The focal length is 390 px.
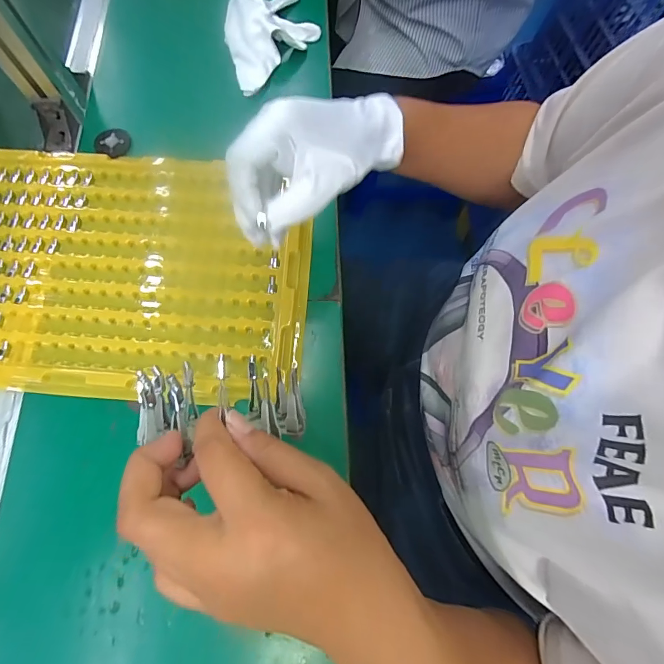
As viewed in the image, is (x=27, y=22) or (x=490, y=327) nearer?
(x=490, y=327)

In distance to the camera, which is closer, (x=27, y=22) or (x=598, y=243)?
(x=598, y=243)

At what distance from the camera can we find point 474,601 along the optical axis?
0.409m

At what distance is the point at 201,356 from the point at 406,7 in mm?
687

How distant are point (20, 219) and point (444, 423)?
1.528ft

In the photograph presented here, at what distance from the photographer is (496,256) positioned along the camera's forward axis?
11.86 inches

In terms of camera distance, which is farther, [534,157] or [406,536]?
[406,536]

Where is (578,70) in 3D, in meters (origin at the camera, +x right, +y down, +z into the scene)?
(0.504, -0.544, 0.811)

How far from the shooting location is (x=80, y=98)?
0.418 meters

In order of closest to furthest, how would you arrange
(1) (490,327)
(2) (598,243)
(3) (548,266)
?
(2) (598,243)
(3) (548,266)
(1) (490,327)

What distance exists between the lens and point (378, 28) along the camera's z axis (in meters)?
0.704

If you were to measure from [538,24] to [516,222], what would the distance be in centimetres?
87.3

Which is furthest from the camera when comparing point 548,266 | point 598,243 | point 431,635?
point 548,266

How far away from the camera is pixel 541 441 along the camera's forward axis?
0.219 meters

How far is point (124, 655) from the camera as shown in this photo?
1.022 feet

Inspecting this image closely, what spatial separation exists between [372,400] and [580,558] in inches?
11.93

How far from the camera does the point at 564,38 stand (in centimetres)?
82.3

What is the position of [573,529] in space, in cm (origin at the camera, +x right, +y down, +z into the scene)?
(10.7, 8.7, 19.8)

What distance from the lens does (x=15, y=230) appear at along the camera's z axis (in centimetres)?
37.9

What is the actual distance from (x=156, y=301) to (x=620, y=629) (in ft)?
1.231

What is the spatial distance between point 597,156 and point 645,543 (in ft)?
0.674

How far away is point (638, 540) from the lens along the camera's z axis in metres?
0.176

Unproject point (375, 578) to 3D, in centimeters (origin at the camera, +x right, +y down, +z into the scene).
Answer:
(1.7, 10.4, 18.4)
